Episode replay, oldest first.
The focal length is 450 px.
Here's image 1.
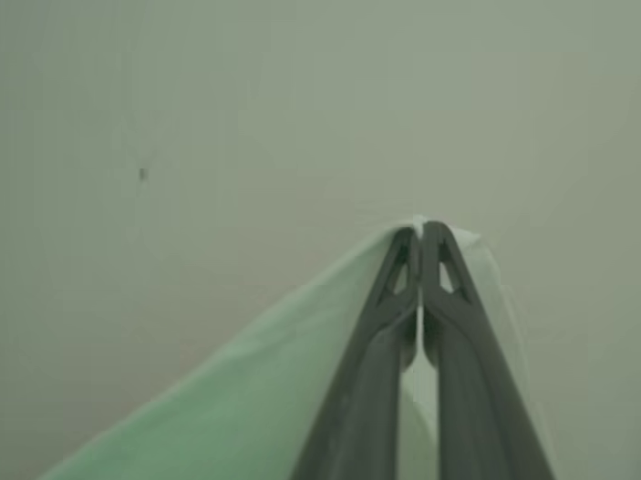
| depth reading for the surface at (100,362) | 0.299 metres |
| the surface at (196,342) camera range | 0.317 metres |
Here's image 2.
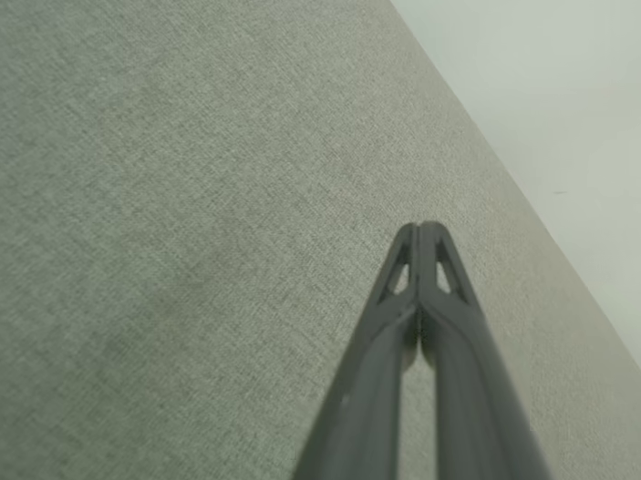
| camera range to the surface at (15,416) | 0.136 metres |
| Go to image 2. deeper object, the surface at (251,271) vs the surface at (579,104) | the surface at (579,104) |
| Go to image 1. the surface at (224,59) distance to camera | 0.295 metres |
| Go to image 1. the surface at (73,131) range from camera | 0.273 metres |
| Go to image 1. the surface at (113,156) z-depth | 0.281 metres |
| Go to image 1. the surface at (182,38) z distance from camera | 0.284 metres |
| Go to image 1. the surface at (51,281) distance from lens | 0.283 metres |
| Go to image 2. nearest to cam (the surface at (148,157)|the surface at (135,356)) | the surface at (135,356) |
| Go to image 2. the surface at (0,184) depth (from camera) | 0.152 metres |
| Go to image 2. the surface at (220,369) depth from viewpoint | 0.173 metres |
